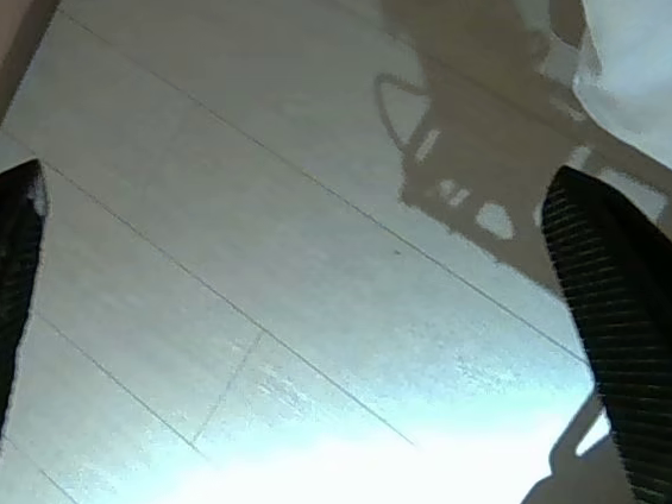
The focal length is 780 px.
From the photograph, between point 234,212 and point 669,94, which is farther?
point 234,212

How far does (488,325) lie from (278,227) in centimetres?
28.6

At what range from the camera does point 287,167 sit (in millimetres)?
996

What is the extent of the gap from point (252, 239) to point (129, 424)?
35.3 cm

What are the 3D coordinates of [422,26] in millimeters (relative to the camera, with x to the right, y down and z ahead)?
(97, -261, 910)

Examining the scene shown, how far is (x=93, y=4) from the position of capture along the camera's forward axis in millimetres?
1069

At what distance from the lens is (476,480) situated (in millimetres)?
954

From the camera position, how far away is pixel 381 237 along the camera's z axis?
96.3 centimetres

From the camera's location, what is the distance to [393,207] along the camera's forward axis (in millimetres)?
953

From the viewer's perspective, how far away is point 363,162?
0.959 m

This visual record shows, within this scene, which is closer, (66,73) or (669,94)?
(669,94)

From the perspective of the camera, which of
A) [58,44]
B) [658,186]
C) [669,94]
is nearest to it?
[669,94]

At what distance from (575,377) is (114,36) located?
0.742 m

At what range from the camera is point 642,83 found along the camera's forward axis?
16.62 inches

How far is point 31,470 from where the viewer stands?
1.221 metres

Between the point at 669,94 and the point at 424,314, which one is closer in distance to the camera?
the point at 669,94

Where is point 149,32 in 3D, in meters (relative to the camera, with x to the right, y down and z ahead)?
(-0.258, -0.304, 1.041)

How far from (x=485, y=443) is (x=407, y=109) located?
401 millimetres

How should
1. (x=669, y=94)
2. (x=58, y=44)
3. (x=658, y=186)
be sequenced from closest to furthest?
(x=669, y=94), (x=658, y=186), (x=58, y=44)

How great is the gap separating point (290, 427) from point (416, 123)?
0.428 m

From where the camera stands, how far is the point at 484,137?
904 mm

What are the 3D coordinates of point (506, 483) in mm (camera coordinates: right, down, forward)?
(192, 267, 940)

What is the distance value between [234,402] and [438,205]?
389mm
